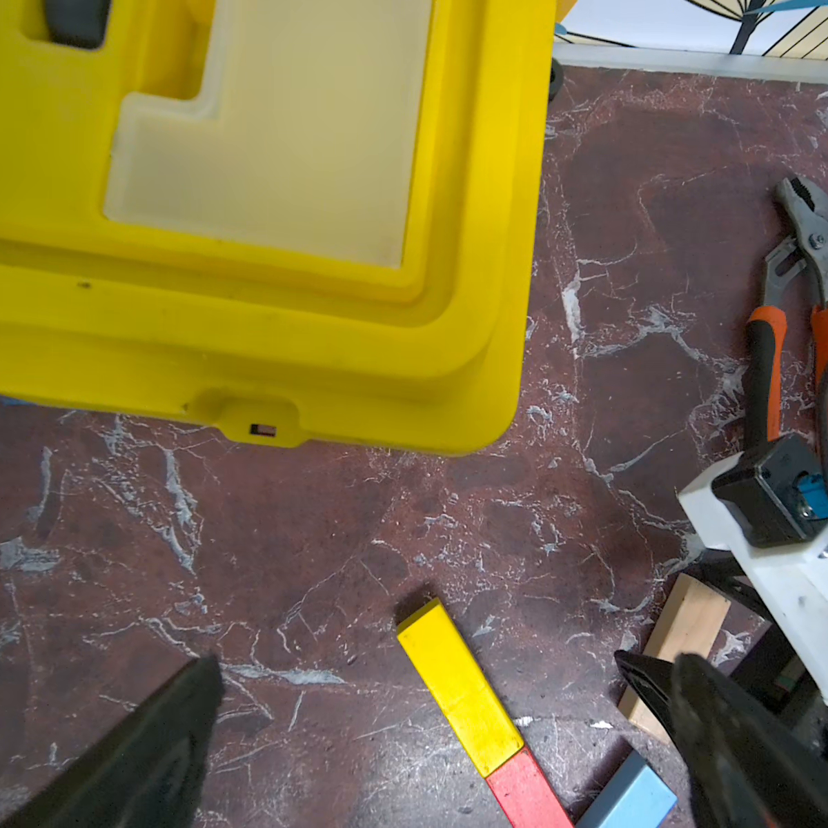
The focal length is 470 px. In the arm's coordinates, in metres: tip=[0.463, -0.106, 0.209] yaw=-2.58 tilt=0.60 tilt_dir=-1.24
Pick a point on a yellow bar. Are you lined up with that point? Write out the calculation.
Yellow bar: pixel (433, 645)
Going straight down, the gripper lands at: (395, 540)
Offset right in the image ≈ 0.022 m
Offset up in the image ≈ -0.053 m
Image right, in the arm's axes = (cos(yaw), sin(yaw)) = (cos(-2.58), sin(-2.58)) = (-0.846, -0.533)
Image up, in the arm's axes = (-sin(yaw), cos(yaw)) = (0.533, -0.846)
Move = offset right · image right + offset up · image up = 0.022 · (-0.846, -0.533) + (-0.053) · (0.533, -0.846) = (-0.047, 0.033) m
New position = tip + move = (0.463, -0.106) + (-0.047, 0.033) = (0.416, -0.073) m
Distance to move = √((-0.047)² + 0.033²) = 0.057 m
Lined up (within 0.02 m)? 0.057 ≥ 0.02, so no
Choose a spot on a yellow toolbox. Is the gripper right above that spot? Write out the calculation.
Yellow toolbox: pixel (208, 219)
Going straight down, the gripper lands at: (395, 540)
Offset right in the image ≈ -0.054 m
Offset up in the image ≈ 0.093 m
Image right, in the arm's axes = (cos(yaw), sin(yaw)) = (cos(-2.58), sin(-2.58)) = (-0.846, -0.533)
Image up, in the arm's axes = (-sin(yaw), cos(yaw)) = (0.533, -0.846)
Move = offset right · image right + offset up · image up = -0.054 · (-0.846, -0.533) + 0.093 · (0.533, -0.846) = (0.095, -0.050) m
New position = tip + move = (0.463, -0.106) + (0.095, -0.050) = (0.558, -0.156) m
Distance to move = √(0.095² + (-0.050)²) = 0.107 m
Lined up (within 0.02 m)? 0.107 ≥ 0.02, so no
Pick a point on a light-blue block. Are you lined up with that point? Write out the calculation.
Light-blue block: pixel (635, 800)
Going straight down, the gripper lands at: (395, 540)
Offset right in the image ≈ 0.142 m
Offset up in the image ≈ -0.140 m
Image right, in the arm's axes = (cos(yaw), sin(yaw)) = (cos(-2.58), sin(-2.58)) = (-0.846, -0.533)
Image up, in the arm's axes = (-sin(yaw), cos(yaw)) = (0.533, -0.846)
Move = offset right · image right + offset up · image up = 0.142 · (-0.846, -0.533) + (-0.140) · (0.533, -0.846) = (-0.195, 0.043) m
New position = tip + move = (0.463, -0.106) + (-0.195, 0.043) = (0.268, -0.063) m
Distance to move = √((-0.195)² + 0.043²) = 0.200 m
Lined up (within 0.02 m)? 0.200 ≥ 0.02, so no
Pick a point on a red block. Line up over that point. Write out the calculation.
Red block: pixel (521, 786)
Going straight down, the gripper lands at: (395, 540)
Offset right in the image ≈ 0.073 m
Offset up in the image ≈ -0.128 m
Image right, in the arm's axes = (cos(yaw), sin(yaw)) = (cos(-2.58), sin(-2.58)) = (-0.846, -0.533)
Image up, in the arm's axes = (-sin(yaw), cos(yaw)) = (0.533, -0.846)
Move = offset right · image right + offset up · image up = 0.073 · (-0.846, -0.533) + (-0.128) · (0.533, -0.846) = (-0.130, 0.069) m
New position = tip + move = (0.463, -0.106) + (-0.130, 0.069) = (0.333, -0.037) m
Distance to move = √((-0.130)² + 0.069²) = 0.147 m
Lined up already (within 0.02 m)? 0.147 ≥ 0.02, so no
